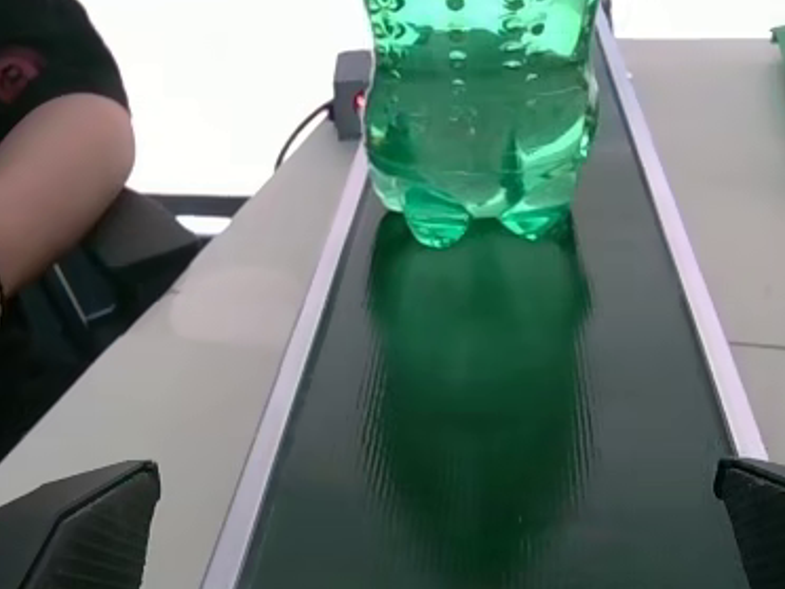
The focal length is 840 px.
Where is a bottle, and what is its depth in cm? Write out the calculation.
Pixel: (488, 68)
Opposite edges: (374, 72), (589, 72)
Apparent span = 589 - 374 = 215 px
True span ~ 5.9 cm
Distance from the camera = focal length * true span / apparent span = 840 * 5.9 / 215 = 23.1 cm
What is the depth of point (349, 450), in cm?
15.8
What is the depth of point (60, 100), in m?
0.572
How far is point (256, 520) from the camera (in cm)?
14.4
